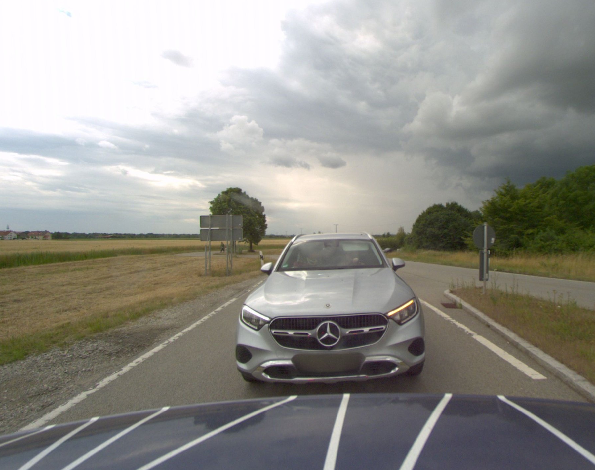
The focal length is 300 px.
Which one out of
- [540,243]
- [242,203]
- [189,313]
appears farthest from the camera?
[242,203]

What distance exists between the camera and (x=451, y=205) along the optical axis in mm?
46588

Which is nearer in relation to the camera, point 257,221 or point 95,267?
point 95,267

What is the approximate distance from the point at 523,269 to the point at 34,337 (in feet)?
62.6

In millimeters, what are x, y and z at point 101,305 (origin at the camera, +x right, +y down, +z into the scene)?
(-5307, 2000, 9434)

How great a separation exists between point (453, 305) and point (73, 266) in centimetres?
2472

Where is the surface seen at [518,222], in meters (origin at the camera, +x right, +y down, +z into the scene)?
(17.86, -0.99, 21.63)

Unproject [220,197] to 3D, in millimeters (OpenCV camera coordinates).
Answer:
(-8986, -4655, 39815)

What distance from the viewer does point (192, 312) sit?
7728 millimetres

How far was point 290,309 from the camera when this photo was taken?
9.75 ft

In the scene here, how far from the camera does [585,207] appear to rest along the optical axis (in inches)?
830

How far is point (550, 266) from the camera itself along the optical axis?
44.5ft

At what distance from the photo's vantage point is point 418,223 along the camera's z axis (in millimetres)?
49481

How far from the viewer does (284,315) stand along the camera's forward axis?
9.12ft

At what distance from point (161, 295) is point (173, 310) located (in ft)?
9.43

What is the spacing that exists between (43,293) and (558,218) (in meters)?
33.3

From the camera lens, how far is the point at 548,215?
68.2 ft

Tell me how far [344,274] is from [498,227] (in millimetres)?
24258

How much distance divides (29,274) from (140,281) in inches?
306

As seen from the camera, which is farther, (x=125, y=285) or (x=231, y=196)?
(x=231, y=196)

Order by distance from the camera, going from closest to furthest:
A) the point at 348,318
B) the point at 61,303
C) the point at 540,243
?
the point at 348,318
the point at 61,303
the point at 540,243

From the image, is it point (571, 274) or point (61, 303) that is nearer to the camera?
point (61, 303)

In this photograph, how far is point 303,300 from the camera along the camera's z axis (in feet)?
10.0
